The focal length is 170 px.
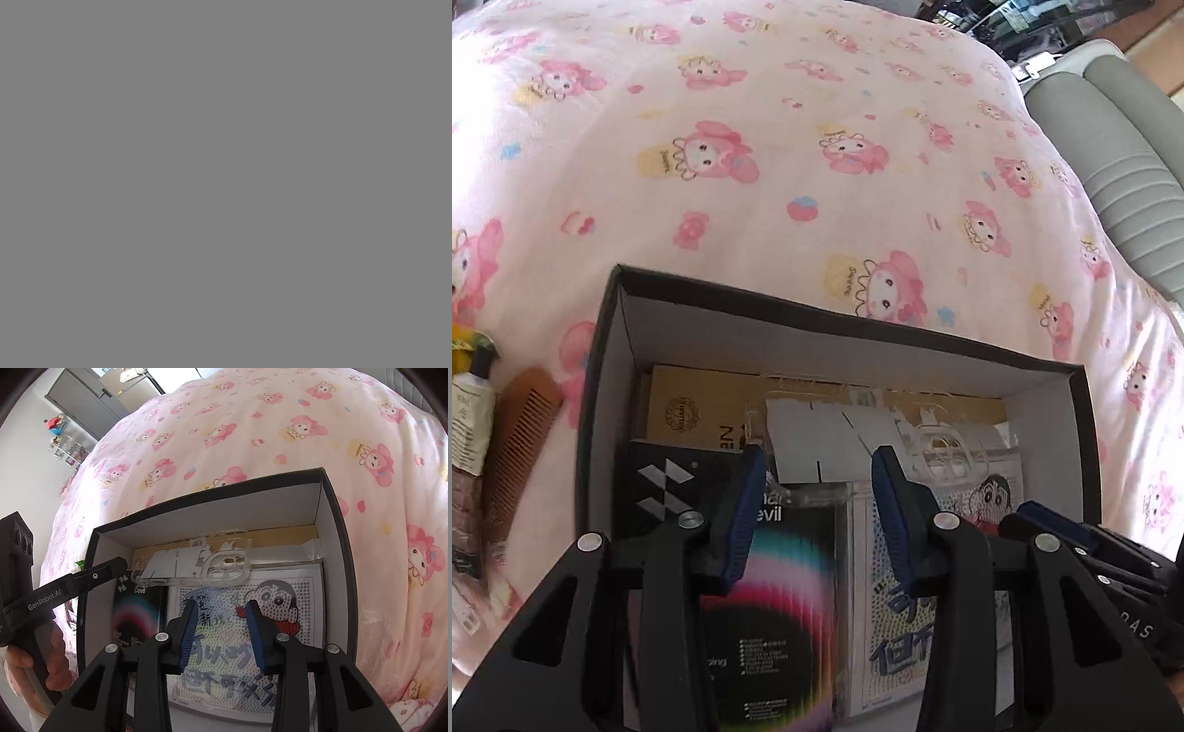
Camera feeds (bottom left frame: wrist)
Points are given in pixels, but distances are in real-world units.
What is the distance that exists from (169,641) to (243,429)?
0.37m

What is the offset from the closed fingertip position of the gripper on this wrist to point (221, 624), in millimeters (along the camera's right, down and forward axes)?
(-2, 30, 36)

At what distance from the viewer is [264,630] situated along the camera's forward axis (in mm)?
82

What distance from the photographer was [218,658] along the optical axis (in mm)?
155

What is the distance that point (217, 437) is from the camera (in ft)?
0.97

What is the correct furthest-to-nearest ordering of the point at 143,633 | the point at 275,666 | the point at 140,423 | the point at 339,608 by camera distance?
1. the point at 140,423
2. the point at 143,633
3. the point at 339,608
4. the point at 275,666

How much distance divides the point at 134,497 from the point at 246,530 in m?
0.28

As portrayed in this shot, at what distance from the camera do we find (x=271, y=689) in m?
0.13

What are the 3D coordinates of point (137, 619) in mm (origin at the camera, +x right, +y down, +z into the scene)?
(-113, 79, 201)

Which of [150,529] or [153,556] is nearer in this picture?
[150,529]

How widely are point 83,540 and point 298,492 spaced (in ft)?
1.82

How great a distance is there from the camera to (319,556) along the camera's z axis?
154 millimetres

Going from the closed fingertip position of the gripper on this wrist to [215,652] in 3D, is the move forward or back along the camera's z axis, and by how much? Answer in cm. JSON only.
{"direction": "forward", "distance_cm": 2.9}

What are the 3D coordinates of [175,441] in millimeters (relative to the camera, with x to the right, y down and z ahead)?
(-120, -304, 357)

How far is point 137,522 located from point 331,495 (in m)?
0.20

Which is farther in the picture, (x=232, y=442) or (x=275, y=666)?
(x=232, y=442)

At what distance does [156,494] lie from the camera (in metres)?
0.31

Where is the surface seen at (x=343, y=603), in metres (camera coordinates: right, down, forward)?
(0.083, 0.030, 0.094)

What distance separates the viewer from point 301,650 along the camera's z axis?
6.3cm

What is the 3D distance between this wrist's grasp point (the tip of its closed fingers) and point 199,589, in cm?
6.2

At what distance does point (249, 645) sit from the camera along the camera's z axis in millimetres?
148

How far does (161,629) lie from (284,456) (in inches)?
11.77

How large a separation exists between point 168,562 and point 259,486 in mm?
143

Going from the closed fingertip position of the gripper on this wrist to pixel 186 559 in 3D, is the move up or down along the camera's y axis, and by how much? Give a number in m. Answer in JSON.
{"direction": "up", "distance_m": 0.036}

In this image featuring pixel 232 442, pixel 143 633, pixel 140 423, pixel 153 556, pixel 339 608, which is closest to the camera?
pixel 339 608

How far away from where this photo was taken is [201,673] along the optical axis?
0.16 meters

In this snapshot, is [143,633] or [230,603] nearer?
[230,603]
